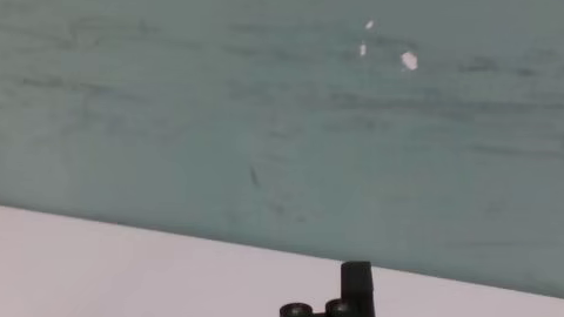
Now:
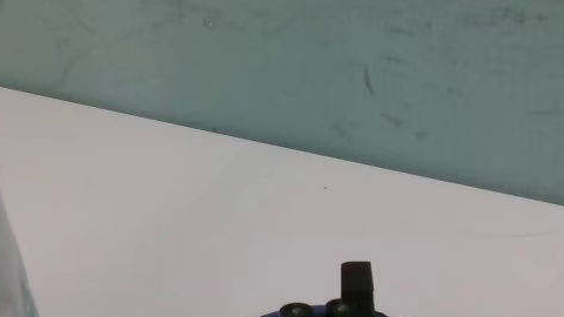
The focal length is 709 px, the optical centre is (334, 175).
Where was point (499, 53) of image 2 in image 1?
[356, 152]
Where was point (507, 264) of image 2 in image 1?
out of view
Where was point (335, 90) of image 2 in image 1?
[227, 185]
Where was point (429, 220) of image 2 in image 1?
[308, 293]
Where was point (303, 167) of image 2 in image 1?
[202, 253]
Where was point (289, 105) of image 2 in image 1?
[188, 198]
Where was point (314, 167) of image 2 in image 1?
[211, 252]
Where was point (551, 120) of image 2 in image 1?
[401, 204]
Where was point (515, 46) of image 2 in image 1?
[367, 147]
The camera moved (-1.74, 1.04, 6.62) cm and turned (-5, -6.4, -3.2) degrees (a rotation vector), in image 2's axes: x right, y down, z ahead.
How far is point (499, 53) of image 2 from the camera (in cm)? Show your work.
In image 1: (356, 152)
Lens distortion: small
With the camera's turn undone = (356, 152) rotated by (5, 6.4, 3.2) degrees = (439, 93)
Parallax in x = 439 - 499 = -60 px
Pixels from centre = 439 - 334 = 105 px
Depth = (focal length · move right - pixels from centre · move ahead) / parallax = (709 · (-1.74) - 105 · 6.62) / (-60) = (-1233.66 - 695.1) / (-60) = -1928.76 / (-60) = 32.1 cm
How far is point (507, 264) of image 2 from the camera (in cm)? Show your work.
In image 1: out of view, so can't triangulate
Estimated depth ≈ 29.6 cm
